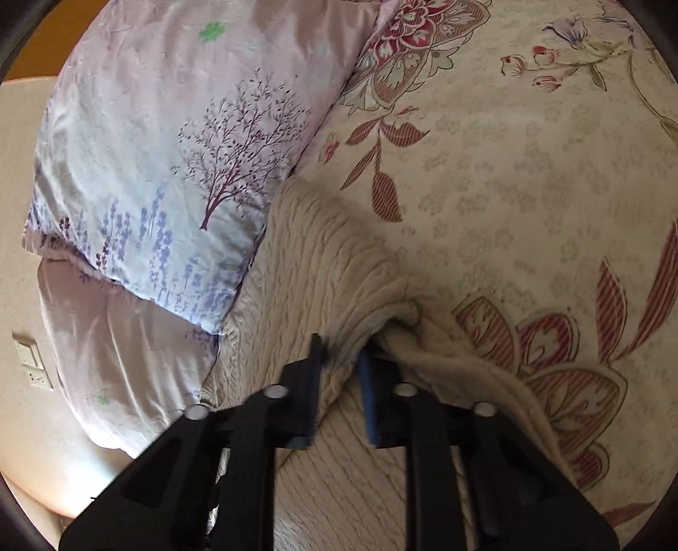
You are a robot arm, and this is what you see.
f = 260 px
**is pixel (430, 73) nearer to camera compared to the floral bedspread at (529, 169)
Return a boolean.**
False

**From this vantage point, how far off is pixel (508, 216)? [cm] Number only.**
8.2

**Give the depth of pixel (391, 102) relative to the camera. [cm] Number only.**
14.1

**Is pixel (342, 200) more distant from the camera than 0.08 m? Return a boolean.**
True

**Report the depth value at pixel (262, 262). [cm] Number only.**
21.9

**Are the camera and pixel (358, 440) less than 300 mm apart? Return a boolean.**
True

